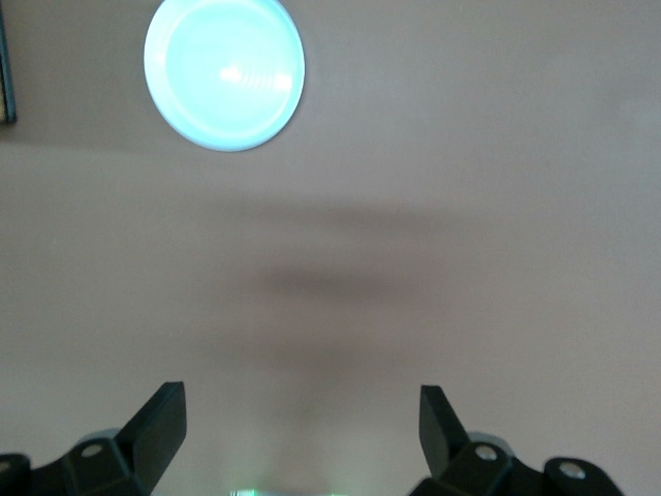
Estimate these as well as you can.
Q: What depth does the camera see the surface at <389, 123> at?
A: 20 in.
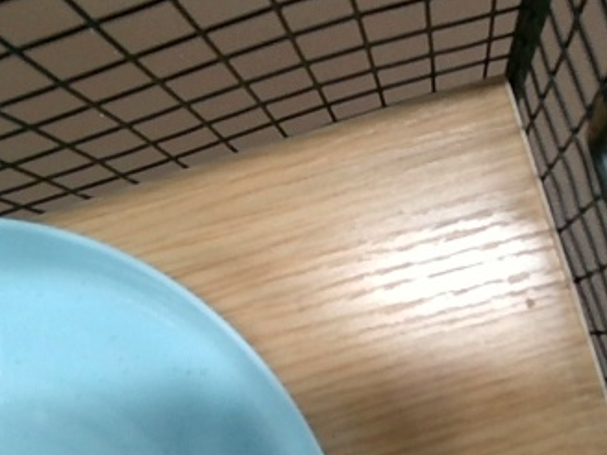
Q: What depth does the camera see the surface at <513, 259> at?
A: 7 in.
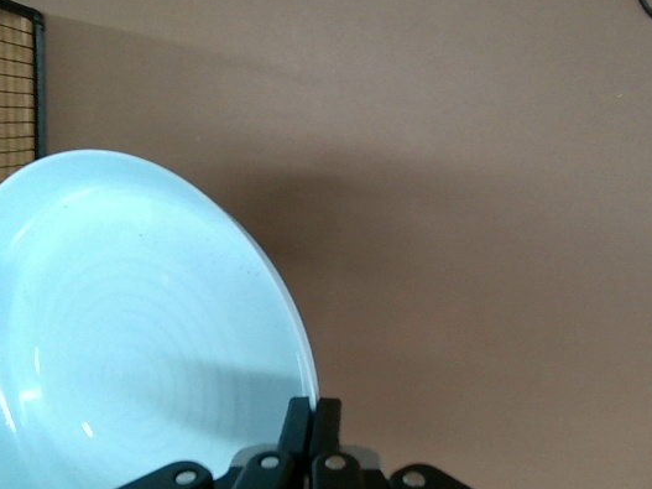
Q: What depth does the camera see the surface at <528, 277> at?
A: 19 in.
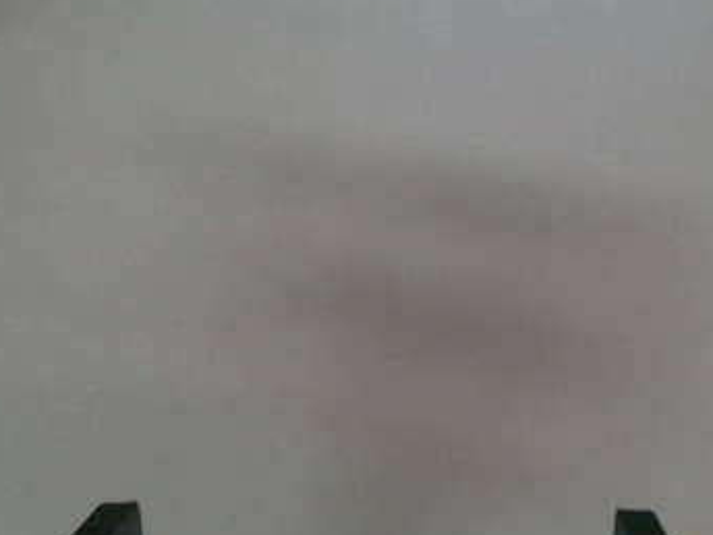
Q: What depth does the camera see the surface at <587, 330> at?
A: 22 in.
